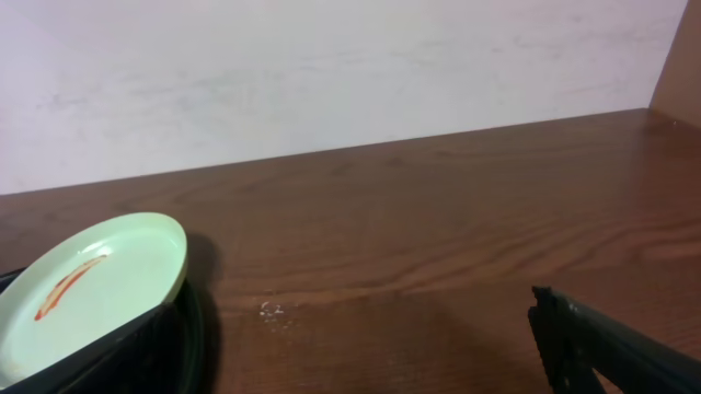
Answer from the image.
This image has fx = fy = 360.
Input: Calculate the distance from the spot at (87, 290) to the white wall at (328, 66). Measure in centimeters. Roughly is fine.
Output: 42 cm
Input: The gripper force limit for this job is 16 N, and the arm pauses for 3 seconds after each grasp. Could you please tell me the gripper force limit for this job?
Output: The gripper force limit for this job is 16 N.
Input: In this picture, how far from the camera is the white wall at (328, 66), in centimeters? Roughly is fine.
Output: 54 cm
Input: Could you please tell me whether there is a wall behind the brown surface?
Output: Yes, there is a wall behind the brown surface.
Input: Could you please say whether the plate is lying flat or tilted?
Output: The plate is tilted.
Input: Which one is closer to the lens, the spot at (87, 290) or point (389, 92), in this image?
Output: The spot at (87, 290)
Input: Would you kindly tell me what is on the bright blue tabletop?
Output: The tabletop is brown, not blue.
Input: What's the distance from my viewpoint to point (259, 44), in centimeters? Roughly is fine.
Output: 52 cm
